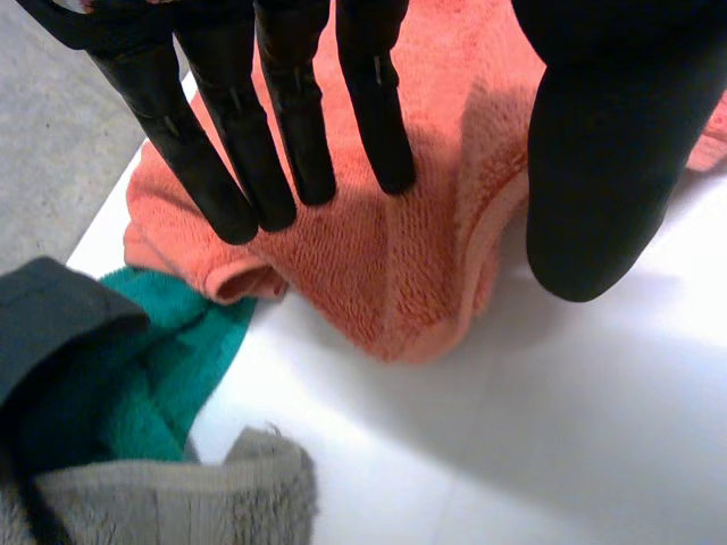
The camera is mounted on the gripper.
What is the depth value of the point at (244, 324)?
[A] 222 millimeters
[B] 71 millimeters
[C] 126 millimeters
[A] 222 millimeters
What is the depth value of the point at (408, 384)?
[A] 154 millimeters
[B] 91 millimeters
[A] 154 millimeters
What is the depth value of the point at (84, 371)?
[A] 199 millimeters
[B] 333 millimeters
[A] 199 millimeters
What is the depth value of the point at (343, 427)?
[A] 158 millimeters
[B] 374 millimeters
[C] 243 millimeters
[A] 158 millimeters
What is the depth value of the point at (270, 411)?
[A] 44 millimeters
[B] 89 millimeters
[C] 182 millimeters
[C] 182 millimeters
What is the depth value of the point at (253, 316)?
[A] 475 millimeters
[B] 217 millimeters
[B] 217 millimeters
